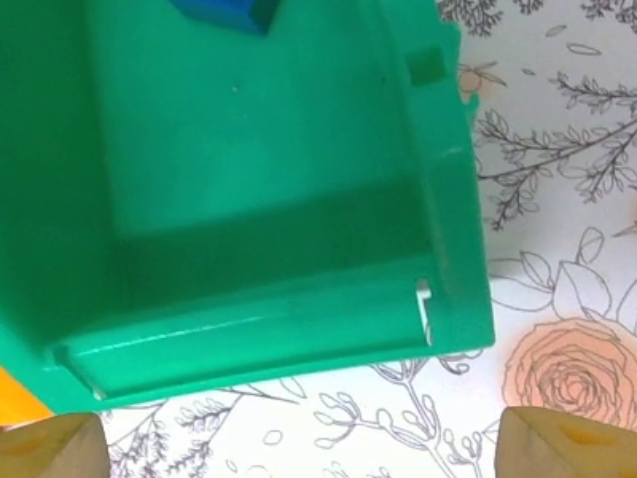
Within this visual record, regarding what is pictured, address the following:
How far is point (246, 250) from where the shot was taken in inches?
7.67

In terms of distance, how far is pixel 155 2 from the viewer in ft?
0.68

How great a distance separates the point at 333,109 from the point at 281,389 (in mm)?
88

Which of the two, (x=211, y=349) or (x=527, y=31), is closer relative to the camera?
(x=211, y=349)

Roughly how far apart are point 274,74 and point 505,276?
0.308ft

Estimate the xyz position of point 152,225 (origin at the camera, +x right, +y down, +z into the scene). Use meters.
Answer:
(-0.054, -0.005, 0.201)

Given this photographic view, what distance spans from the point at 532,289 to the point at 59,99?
15.1 cm

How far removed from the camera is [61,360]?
15.6cm

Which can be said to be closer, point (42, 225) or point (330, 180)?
point (42, 225)

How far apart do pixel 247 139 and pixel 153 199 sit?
3.7cm

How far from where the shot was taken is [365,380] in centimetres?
18.9

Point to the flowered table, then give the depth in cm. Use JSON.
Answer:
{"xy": [609, 219], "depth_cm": 17.7}

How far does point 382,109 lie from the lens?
0.19m

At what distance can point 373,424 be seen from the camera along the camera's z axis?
7.39 inches

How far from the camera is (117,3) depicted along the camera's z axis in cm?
20.8

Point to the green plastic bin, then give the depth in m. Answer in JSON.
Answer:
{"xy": [257, 354], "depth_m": 0.158}

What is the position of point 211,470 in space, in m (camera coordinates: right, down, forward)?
(-0.034, 0.072, 0.198)

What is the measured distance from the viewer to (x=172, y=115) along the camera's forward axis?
202 millimetres

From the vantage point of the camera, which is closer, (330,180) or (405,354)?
(405,354)
